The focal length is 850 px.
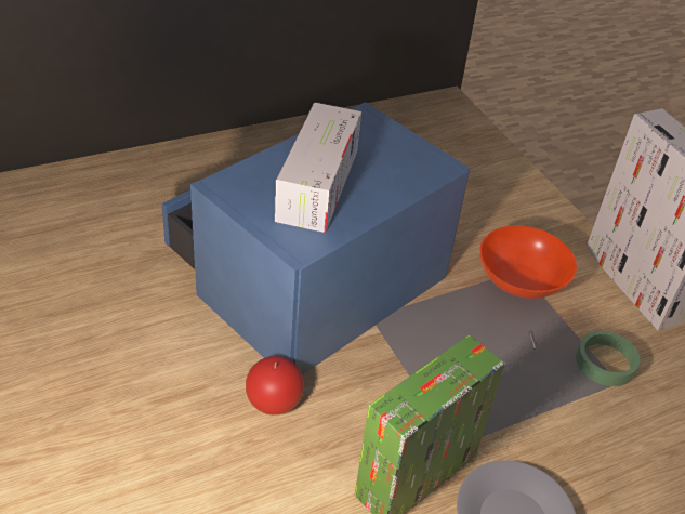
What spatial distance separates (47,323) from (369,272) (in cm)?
50.2

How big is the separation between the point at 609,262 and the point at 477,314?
0.266m

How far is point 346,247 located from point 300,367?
21.0 centimetres

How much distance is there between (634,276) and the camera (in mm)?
1409

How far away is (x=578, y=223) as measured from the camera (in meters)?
1.571

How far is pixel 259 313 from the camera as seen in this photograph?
1228mm

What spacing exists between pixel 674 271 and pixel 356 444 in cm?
56.4

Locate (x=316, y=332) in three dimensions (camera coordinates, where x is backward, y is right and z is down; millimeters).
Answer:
(-1224, -37, 109)

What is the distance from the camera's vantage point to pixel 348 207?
1.201 meters

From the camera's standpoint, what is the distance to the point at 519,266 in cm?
146.6

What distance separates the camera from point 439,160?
1298mm

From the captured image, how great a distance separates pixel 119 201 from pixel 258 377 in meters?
0.522

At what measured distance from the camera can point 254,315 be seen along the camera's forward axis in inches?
48.89

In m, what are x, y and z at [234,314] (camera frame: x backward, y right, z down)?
(-1.292, -0.165, 0.087)

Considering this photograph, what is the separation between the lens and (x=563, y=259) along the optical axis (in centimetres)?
144.3

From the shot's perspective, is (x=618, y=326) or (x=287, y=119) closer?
(x=618, y=326)

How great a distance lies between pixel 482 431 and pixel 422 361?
0.599 ft

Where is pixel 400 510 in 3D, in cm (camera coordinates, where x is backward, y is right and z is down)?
(-109.5, 7.4, 32.3)

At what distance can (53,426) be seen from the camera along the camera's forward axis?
1166 mm
